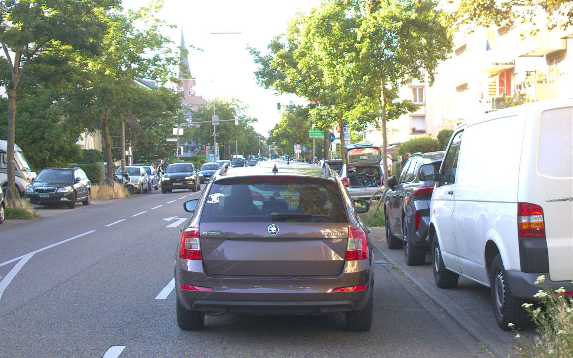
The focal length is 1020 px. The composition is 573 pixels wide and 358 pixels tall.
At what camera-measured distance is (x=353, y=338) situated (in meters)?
8.34

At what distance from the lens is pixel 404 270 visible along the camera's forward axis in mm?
14260

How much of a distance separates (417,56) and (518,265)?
1757 cm

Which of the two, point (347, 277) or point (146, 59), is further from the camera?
point (146, 59)

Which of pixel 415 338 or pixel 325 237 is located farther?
pixel 415 338

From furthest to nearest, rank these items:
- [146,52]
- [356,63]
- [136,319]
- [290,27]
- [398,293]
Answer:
[290,27] → [146,52] → [356,63] → [398,293] → [136,319]

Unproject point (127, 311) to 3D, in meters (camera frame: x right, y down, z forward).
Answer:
(-1.59, 1.37, 10.37)

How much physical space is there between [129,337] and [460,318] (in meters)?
3.21

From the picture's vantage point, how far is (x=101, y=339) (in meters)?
8.72

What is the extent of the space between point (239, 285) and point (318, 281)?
24.8 inches

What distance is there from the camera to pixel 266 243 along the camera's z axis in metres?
7.85

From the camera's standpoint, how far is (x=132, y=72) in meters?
45.5

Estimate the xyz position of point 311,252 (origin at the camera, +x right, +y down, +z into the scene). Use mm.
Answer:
(213, 607, 8083)

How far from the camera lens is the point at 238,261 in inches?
320

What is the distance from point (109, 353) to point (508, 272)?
11.4ft

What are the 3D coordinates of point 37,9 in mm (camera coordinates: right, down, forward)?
(-6793, -4515, 28062)

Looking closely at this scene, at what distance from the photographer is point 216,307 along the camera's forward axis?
8.01 m

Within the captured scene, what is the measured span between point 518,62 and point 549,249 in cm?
5415

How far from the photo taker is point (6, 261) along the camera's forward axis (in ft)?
52.7

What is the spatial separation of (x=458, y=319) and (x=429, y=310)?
0.63 meters

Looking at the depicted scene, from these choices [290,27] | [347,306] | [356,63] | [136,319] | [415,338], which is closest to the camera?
[347,306]

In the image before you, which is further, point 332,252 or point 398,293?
point 398,293

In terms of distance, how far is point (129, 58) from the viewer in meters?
45.0
